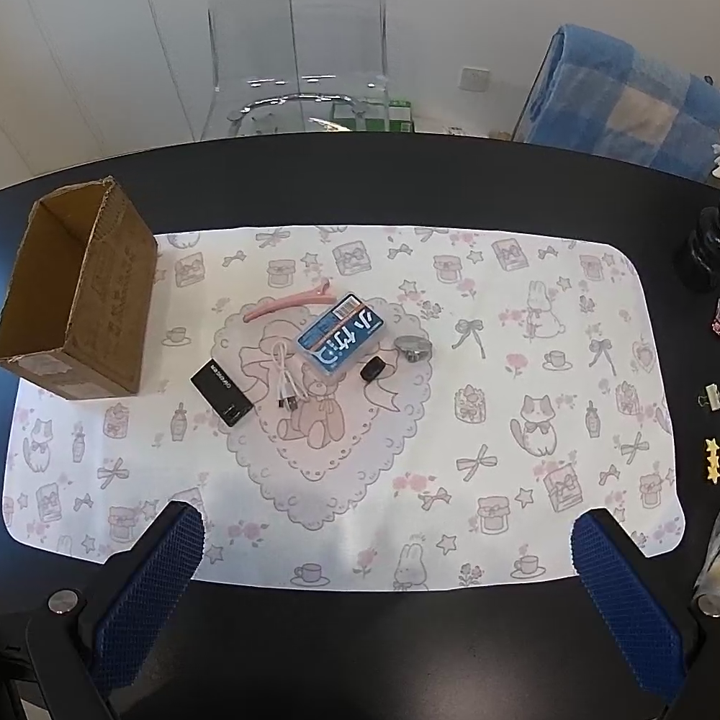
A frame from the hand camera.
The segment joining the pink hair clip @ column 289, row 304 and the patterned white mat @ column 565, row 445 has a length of 12.6 inches.
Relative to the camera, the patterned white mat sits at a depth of 16.7 inches.
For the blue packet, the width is 3.0 inches.
